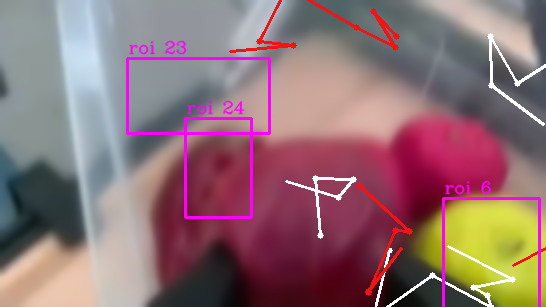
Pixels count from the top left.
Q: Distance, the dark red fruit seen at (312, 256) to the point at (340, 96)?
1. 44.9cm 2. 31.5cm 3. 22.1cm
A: 2. 31.5cm
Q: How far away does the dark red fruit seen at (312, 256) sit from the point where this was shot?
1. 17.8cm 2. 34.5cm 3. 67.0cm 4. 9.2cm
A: 4. 9.2cm
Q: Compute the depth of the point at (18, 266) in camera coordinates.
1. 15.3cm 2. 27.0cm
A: 2. 27.0cm
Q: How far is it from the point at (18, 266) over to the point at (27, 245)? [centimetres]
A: 1.3cm
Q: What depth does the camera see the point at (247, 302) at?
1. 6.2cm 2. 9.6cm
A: 2. 9.6cm
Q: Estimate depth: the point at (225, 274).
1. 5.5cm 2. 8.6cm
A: 2. 8.6cm
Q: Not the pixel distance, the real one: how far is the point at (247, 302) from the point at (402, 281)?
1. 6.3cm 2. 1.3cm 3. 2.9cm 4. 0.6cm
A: 3. 2.9cm
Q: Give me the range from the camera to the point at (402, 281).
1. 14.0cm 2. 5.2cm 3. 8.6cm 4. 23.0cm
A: 3. 8.6cm
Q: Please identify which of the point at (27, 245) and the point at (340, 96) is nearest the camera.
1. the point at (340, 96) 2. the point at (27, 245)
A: 2. the point at (27, 245)
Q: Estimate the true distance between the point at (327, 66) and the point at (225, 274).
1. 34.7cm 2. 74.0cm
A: 1. 34.7cm
